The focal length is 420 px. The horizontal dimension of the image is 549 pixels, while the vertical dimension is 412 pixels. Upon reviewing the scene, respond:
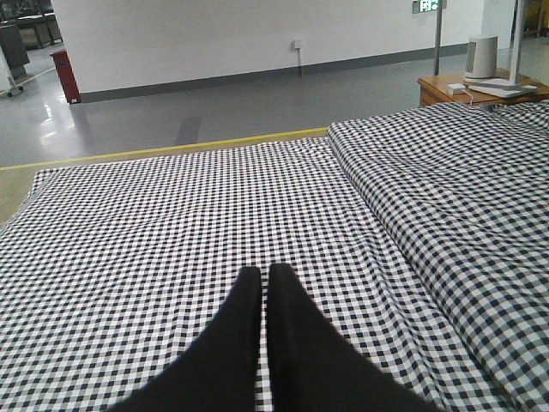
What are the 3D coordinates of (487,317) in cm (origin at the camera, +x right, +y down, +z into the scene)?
(30.9, 17.7, 59.5)

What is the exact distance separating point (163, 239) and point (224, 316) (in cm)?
94.5

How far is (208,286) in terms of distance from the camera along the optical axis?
0.83 meters

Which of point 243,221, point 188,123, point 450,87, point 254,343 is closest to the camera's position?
point 254,343

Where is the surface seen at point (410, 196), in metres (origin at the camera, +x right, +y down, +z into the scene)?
(0.309, 0.017, 0.902)

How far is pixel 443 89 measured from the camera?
1804 millimetres

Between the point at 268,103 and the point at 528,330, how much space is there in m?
3.35

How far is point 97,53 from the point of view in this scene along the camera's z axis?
4.36m

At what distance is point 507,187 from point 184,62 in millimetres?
4034

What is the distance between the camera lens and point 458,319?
636mm

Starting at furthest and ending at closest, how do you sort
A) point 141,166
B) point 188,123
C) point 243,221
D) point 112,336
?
point 188,123, point 141,166, point 243,221, point 112,336

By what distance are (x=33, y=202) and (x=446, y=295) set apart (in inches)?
45.59

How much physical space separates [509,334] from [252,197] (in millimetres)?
696

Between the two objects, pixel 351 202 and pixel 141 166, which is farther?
pixel 141 166

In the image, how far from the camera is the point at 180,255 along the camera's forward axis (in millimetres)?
931

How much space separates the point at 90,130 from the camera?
3665 mm

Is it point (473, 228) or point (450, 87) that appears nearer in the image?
point (473, 228)

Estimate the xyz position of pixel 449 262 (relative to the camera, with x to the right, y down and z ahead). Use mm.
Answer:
(302, 119, 700)

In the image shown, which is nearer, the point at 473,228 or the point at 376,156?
the point at 473,228

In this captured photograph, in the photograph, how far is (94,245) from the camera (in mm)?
1016

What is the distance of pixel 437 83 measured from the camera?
1898 mm

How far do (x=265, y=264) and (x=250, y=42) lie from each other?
391.6cm

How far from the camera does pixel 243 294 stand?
9.8 centimetres
